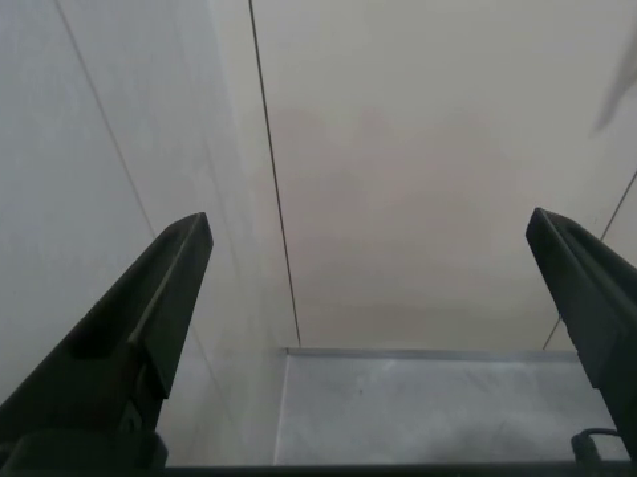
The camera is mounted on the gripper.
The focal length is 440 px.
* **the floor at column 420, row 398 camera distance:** 0.75 meters.
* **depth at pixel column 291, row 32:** 0.36 meters.
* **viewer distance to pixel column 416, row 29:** 0.35 meters.
